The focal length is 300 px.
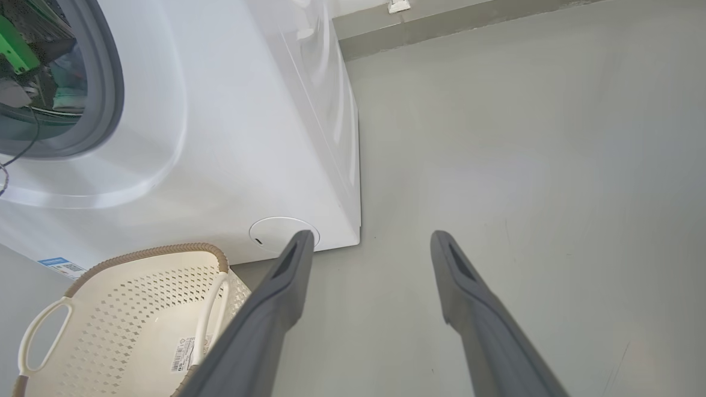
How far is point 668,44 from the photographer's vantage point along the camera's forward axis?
0.590m

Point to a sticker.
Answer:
[186,350]

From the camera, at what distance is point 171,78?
265mm

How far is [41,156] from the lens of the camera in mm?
340

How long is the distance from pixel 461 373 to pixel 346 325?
0.505 feet

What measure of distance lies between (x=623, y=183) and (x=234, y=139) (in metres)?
0.545

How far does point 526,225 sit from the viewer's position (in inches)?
16.87

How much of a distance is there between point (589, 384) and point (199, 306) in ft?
1.768

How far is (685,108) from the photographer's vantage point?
18.67 inches

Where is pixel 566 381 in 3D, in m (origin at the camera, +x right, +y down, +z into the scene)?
(0.228, 0.195, 0.305)

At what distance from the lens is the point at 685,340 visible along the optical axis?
0.960 feet

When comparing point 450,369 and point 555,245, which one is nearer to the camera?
point 450,369

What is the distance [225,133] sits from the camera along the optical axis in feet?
0.969

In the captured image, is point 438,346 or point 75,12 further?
point 438,346

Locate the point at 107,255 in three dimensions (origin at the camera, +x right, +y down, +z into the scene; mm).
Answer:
(-396, 93, 477)

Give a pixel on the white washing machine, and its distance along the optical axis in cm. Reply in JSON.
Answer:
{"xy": [231, 125], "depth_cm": 28.7}

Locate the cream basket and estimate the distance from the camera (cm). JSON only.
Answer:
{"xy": [127, 301], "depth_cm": 47.3}

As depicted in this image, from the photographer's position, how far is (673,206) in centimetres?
38.2

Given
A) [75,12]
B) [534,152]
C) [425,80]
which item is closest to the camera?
[75,12]

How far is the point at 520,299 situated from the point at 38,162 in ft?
2.018
